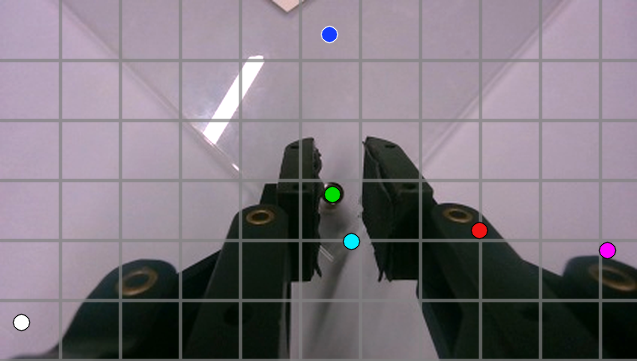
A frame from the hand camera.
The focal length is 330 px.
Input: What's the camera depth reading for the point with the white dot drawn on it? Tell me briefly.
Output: Maybe 99 mm.
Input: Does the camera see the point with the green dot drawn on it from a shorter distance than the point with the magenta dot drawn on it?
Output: yes
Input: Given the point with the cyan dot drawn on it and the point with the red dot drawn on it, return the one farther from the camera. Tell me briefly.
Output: The point with the cyan dot drawn on it, by depth.
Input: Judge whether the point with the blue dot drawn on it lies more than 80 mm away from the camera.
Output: yes
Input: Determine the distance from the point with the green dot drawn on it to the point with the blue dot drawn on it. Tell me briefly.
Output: ~88 mm
